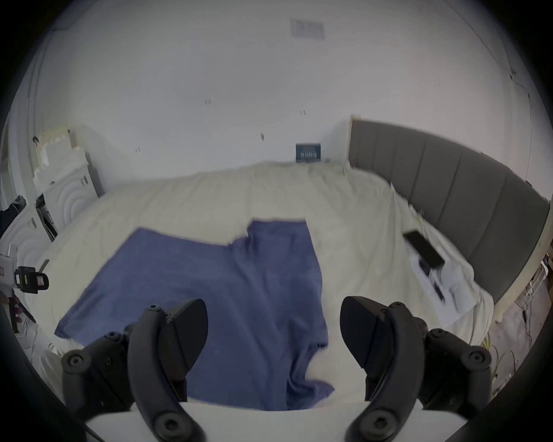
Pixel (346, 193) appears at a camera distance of 631 millimetres.
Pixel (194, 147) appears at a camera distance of 1025 millimetres.
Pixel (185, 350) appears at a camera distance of 63 millimetres.
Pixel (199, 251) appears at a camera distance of 415 millimetres.
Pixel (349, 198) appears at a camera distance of 599 millimetres.
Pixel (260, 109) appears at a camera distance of 940 millimetres.
